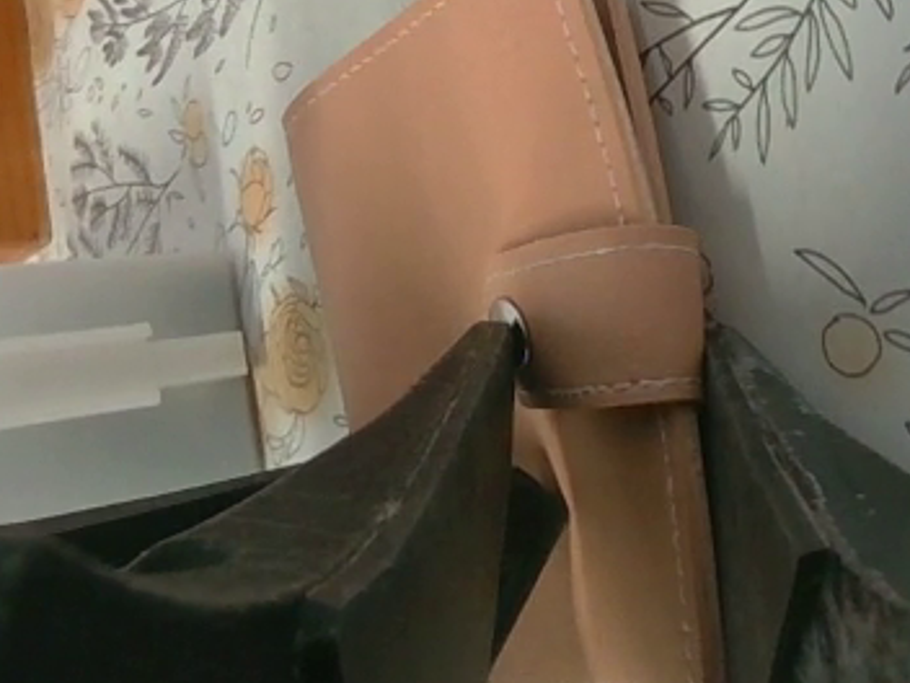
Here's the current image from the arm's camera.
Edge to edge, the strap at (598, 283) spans 2.3 cm.
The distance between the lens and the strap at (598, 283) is 13.8 cm.
